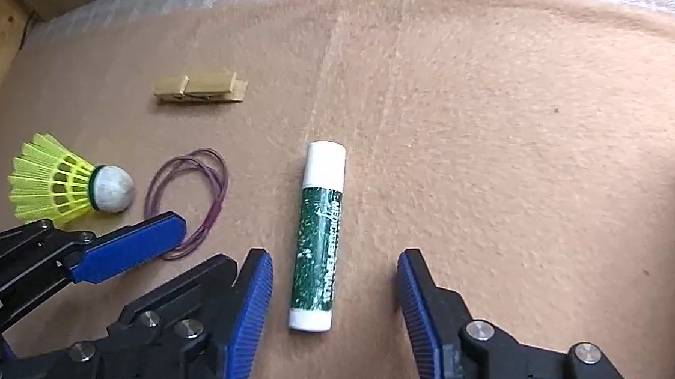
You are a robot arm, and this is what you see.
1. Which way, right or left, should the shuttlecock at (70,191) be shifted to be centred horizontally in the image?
right
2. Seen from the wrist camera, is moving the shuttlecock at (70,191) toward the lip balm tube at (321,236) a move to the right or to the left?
right
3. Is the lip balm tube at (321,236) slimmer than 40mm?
yes
